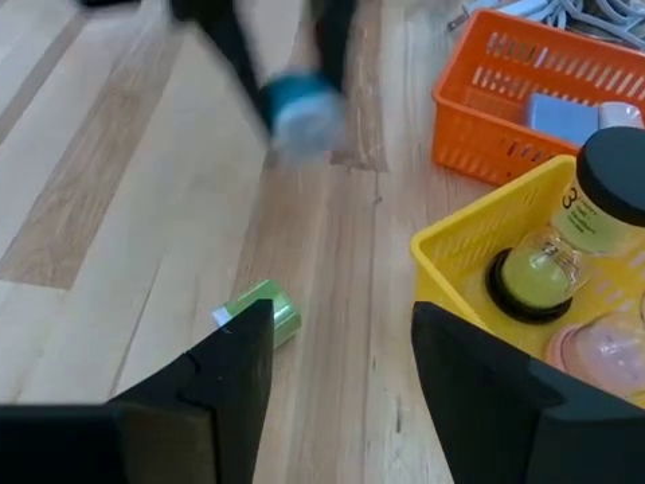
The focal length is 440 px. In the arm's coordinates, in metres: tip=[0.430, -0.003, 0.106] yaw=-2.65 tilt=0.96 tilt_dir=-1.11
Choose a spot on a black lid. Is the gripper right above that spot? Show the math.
Black lid: pixel (644, 179)
Going straight down, the gripper lands at: (314, 425)
Error right in the picture ≈ 0.117 m
Error up in the picture ≈ 0.064 m
Picture right, in the arm's axes = (cos(yaw), sin(yaw)) = (cos(-2.65), sin(-2.65)) = (-0.882, -0.472)
Picture up, in the arm's axes = (-sin(yaw), cos(yaw)) = (0.472, -0.882)
Move = error right · picture right + error up · picture up = 0.117 · (-0.882, -0.472) + 0.064 · (0.472, -0.882) = (-0.073, -0.112) m
New position = tip + move = (0.430, -0.003) + (-0.073, -0.112) = (0.357, -0.115) m
Length of the move = √((-0.073)² + (-0.112)²) = 0.134 m
Lined up (within 0.02 m)? 0.134 ≥ 0.02, so no
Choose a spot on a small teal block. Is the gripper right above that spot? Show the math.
Small teal block: pixel (561, 118)
Going straight down, the gripper lands at: (314, 425)
Error right in the picture ≈ 0.162 m
Error up in the picture ≈ 0.182 m
Picture right, in the arm's axes = (cos(yaw), sin(yaw)) = (cos(-2.65), sin(-2.65)) = (-0.882, -0.472)
Picture up, in the arm's axes = (-sin(yaw), cos(yaw)) = (0.472, -0.882)
Move = error right · picture right + error up · picture up = 0.162 · (-0.882, -0.472) + 0.182 · (0.472, -0.882) = (-0.057, -0.237) m
New position = tip + move = (0.430, -0.003) + (-0.057, -0.237) = (0.373, -0.240) m
Length of the move = √((-0.057)² + (-0.237)²) = 0.244 m
Lined up (within 0.02 m)? 0.244 ≥ 0.02, so no
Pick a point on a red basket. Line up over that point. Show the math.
Red basket: pixel (519, 58)
Going straight down, the gripper lands at: (314, 425)
Error right in the picture ≈ 0.148 m
Error up in the picture ≈ 0.240 m
Picture right, in the arm's axes = (cos(yaw), sin(yaw)) = (cos(-2.65), sin(-2.65)) = (-0.882, -0.472)
Picture up, in the arm's axes = (-sin(yaw), cos(yaw)) = (0.472, -0.882)
Move = error right · picture right + error up · picture up = 0.148 · (-0.882, -0.472) + 0.240 · (0.472, -0.882) = (-0.017, -0.282) m
New position = tip + move = (0.430, -0.003) + (-0.017, -0.282) = (0.413, -0.285) m
Length of the move = √((-0.017)² + (-0.282)²) = 0.283 m
Lined up before the move (within 0.02 m)? 0.283 ≥ 0.02, so no
